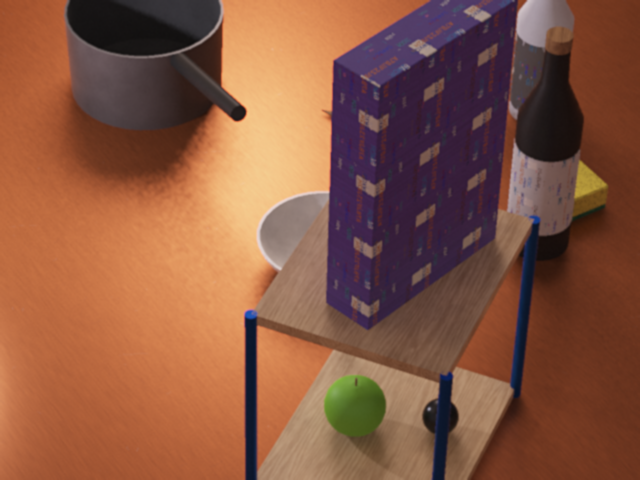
Camera-to-pixel 184,46 range, in meters?
2.89 metres
Camera-to-pot near 147,79 range, in meters?
2.71 metres
Camera-to-box near 416,152 range, in meters?
2.03 metres
Camera-to-pixel 531,34 range, in meters?
2.70 metres
Camera-to-pixel 528,243 range, in meters?
2.27 metres
